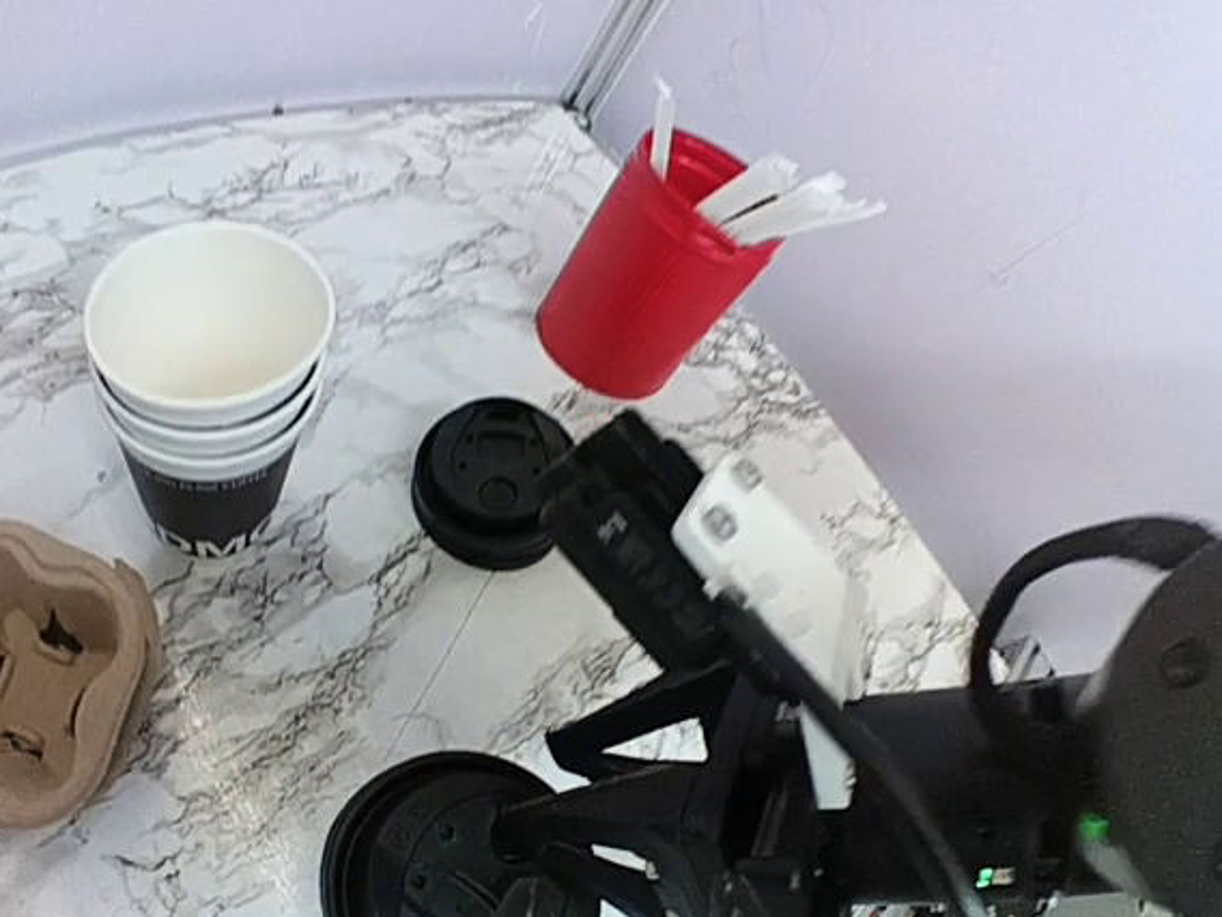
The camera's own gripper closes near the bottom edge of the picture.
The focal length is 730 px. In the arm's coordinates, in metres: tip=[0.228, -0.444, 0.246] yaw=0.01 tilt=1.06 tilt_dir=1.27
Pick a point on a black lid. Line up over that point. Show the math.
Black lid: at (485, 457)
Going straight down, the gripper lands at: (428, 914)
Offset right in the picture ≈ 0.023 m
Offset up in the picture ≈ 0.222 m
Picture right, in the arm's axes = (cos(yaw), sin(yaw)) = (cos(0.01), sin(0.01)) = (1.000, 0.010)
Picture up, in the arm's axes = (-sin(yaw), cos(yaw)) = (-0.010, 1.000)
Move = offset right × picture right + offset up × picture up = 0.023 × (1.000, 0.010) + 0.222 × (-0.010, 1.000) = (0.021, 0.222) m
New position = tip + move = (0.228, -0.444) + (0.021, 0.222) = (0.249, -0.222) m
Length of the move = √(0.021² + 0.222²) = 0.223 m
Lined up before the move (within 0.02 m)? 0.223 ≥ 0.02, so no
